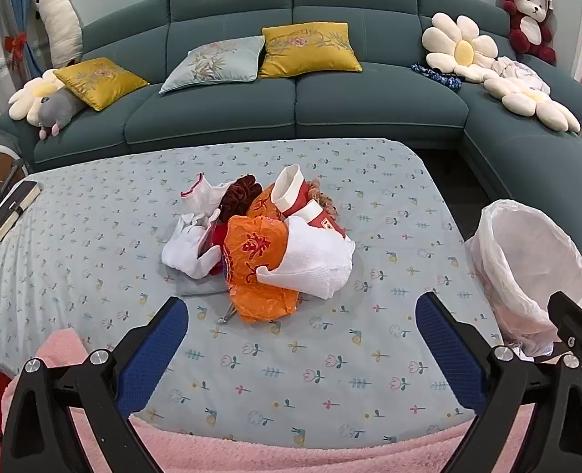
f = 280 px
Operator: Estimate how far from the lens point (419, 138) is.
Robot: 97.3 centimetres
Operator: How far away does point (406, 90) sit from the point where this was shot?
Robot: 90.0 centimetres
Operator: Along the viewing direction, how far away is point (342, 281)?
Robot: 33.2 centimetres
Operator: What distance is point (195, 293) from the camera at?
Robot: 36.0 centimetres
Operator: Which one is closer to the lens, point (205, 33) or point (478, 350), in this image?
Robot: Point (478, 350)
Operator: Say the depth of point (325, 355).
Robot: 30.1 centimetres
